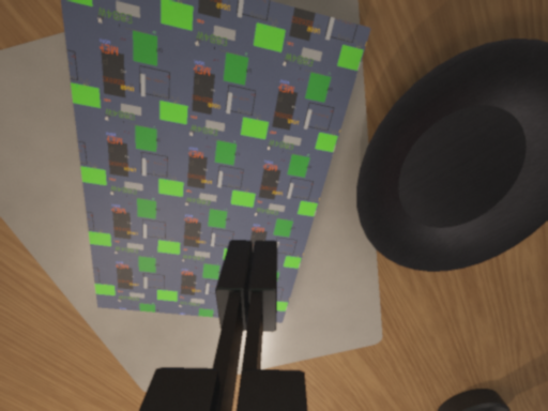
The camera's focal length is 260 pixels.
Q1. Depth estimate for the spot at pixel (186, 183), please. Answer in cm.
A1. 18.0cm.

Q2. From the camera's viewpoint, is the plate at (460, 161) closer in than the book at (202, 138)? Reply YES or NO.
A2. NO.

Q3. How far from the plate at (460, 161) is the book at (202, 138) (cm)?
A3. 19.2cm.

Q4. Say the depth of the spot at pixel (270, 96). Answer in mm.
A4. 159mm.

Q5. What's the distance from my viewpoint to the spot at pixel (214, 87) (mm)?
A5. 155mm.

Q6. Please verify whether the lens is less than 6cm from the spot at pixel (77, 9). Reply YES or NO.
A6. NO.

